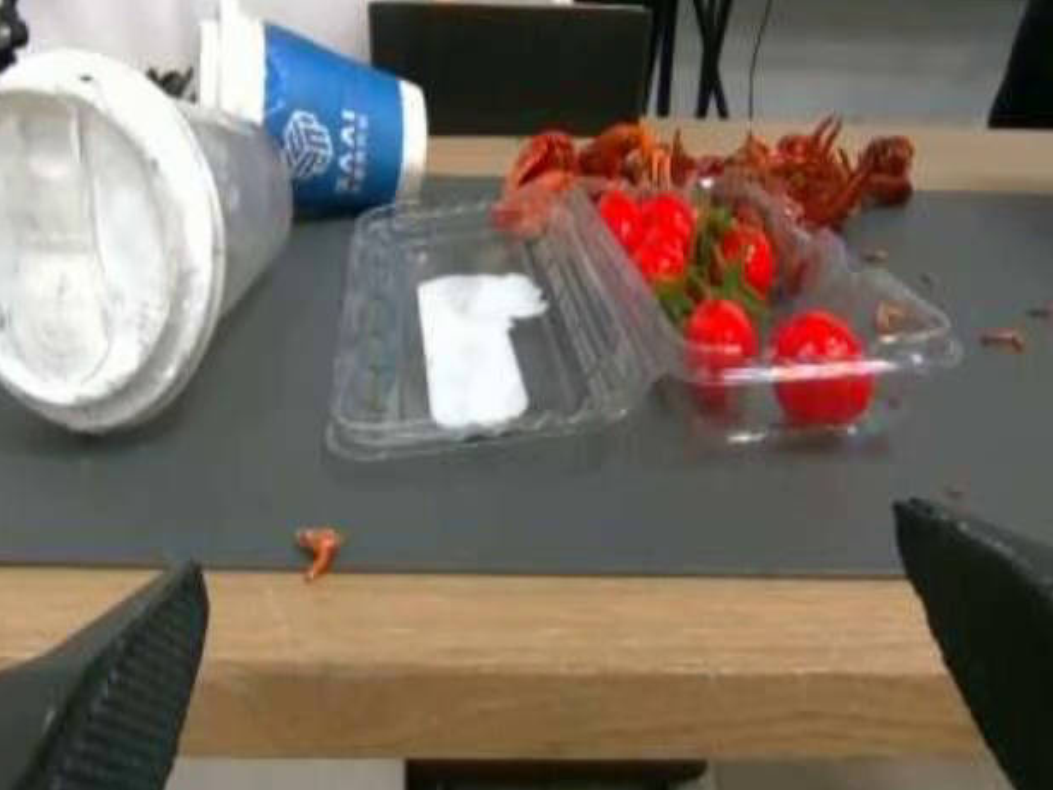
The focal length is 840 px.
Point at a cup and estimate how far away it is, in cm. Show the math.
Pixel: (343, 120)
Edges: (199, 72), (419, 178)
Apparent span = √((419 - 199)² + (178 - 72)²) = 244 px
Physical span ≈ 12.5 cm
Distance = focal length × physical span / apparent span = 840 × 12.5 / 244 = 43.0 cm
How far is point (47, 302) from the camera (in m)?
0.256
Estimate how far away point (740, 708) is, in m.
0.203
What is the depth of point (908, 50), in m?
2.546
